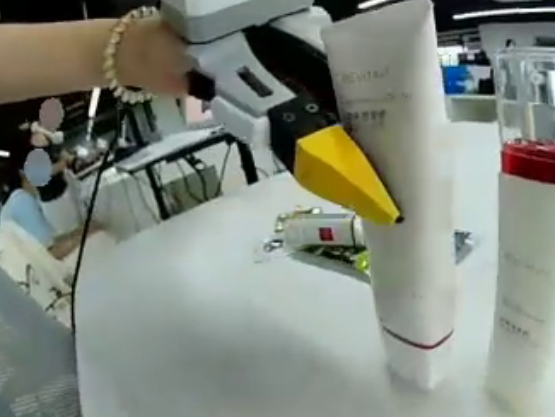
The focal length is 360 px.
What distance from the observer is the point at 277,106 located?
0.154 meters

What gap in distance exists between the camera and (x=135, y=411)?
20.9 centimetres

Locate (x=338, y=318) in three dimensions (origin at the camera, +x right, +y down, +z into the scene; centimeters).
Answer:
(4.5, 8.1, 25.4)

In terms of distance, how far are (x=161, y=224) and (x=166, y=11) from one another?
0.538m

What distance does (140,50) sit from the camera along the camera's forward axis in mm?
211

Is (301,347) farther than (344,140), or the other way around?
(301,347)

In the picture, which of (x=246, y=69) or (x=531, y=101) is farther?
(x=246, y=69)

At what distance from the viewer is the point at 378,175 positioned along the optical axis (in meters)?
0.147

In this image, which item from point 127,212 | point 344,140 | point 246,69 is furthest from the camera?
point 127,212

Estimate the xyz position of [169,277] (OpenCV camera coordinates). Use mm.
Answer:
(-131, 78, 417)

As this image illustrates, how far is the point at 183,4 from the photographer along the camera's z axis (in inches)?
6.02

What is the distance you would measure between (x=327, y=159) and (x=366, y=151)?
20 millimetres

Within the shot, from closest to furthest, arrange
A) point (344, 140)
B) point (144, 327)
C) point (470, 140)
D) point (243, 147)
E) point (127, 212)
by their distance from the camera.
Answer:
point (344, 140)
point (144, 327)
point (470, 140)
point (243, 147)
point (127, 212)

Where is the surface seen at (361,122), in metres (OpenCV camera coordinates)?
(0.034, -0.037, 0.146)

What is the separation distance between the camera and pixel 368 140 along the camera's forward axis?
14.6 centimetres

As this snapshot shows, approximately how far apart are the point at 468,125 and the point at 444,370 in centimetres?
106.0

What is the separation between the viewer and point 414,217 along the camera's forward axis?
139 millimetres

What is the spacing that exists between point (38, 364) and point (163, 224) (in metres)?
0.419

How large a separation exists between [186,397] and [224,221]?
37.1 centimetres

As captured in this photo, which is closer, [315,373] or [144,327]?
[315,373]

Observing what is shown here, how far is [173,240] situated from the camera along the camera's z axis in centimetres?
55.7

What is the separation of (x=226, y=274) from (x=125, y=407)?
190mm

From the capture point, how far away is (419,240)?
0.141m
